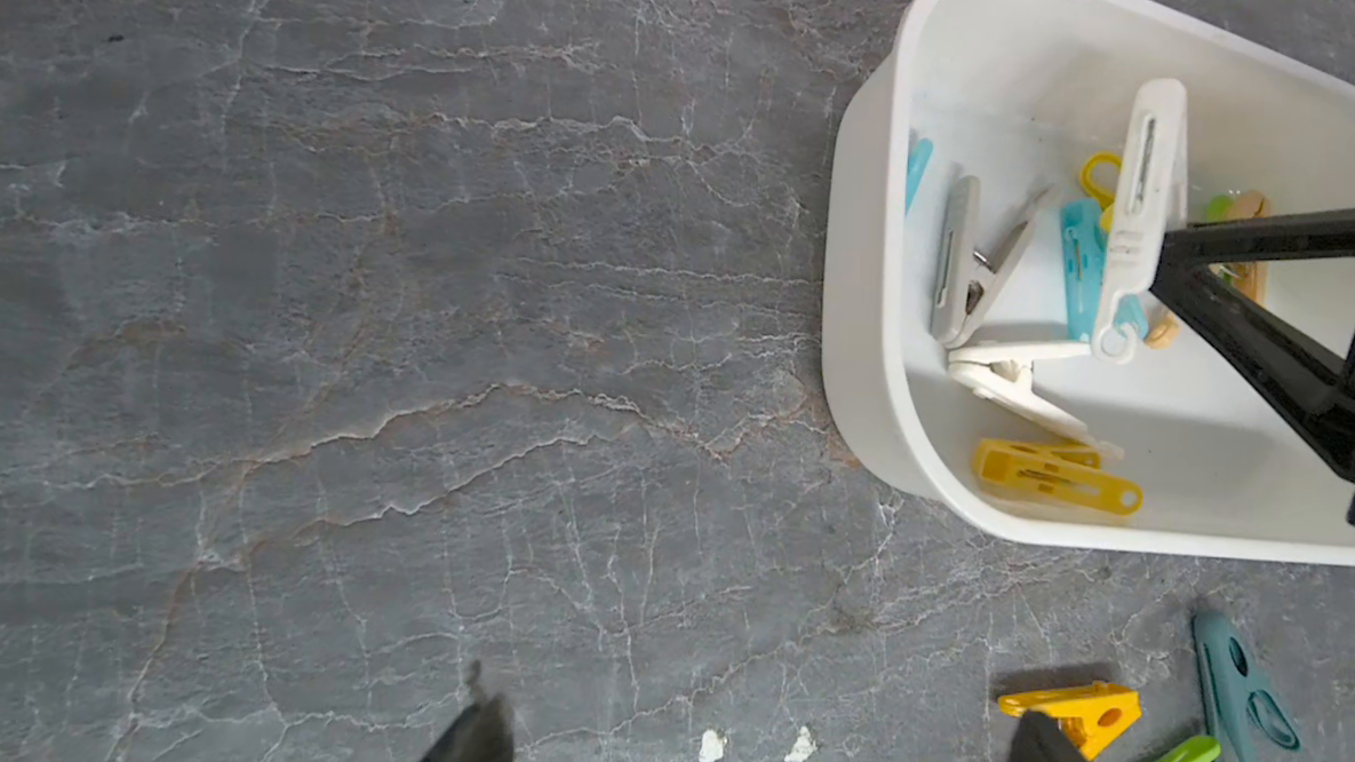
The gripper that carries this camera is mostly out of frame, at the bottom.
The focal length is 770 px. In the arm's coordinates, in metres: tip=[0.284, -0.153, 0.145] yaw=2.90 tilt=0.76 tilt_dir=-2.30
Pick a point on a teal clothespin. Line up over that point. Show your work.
Teal clothespin: pixel (1238, 692)
Spot straight below the gripper: (554, 582)
Gap right in the picture ≈ 0.251 m
Gap up in the picture ≈ -0.049 m
Picture right, in the arm's axes = (cos(yaw), sin(yaw)) = (cos(2.90), sin(2.90)) = (-0.971, 0.239)
Picture up, in the arm's axes = (-sin(yaw), cos(yaw)) = (-0.239, -0.971)
Move = gap right × picture right + gap up × picture up = 0.251 × (-0.971, 0.239) + (-0.049) × (-0.239, -0.971) = (-0.232, 0.108) m
Goal = tip + move = (0.284, -0.153) + (-0.232, 0.108) = (0.052, -0.045) m
Distance to move = √((-0.232)² + 0.108²) = 0.256 m
Lined up to begin with (within 0.02 m)? 0.256 ≥ 0.02, so no
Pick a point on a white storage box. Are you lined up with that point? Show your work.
White storage box: pixel (1025, 53)
Spot straight below the gripper: (554, 582)
Gap right in the picture ≈ 0.148 m
Gap up in the picture ≈ 0.162 m
Picture right, in the arm's axes = (cos(yaw), sin(yaw)) = (cos(2.90), sin(2.90)) = (-0.971, 0.239)
Picture up, in the arm's axes = (-sin(yaw), cos(yaw)) = (-0.239, -0.971)
Move = gap right × picture right + gap up × picture up = 0.148 × (-0.971, 0.239) + 0.162 × (-0.239, -0.971) = (-0.182, -0.122) m
Goal = tip + move = (0.284, -0.153) + (-0.182, -0.122) = (0.102, -0.275) m
Distance to move = √((-0.182)² + (-0.122)²) = 0.219 m
Lined up (within 0.02 m)? 0.219 ≥ 0.02, so no
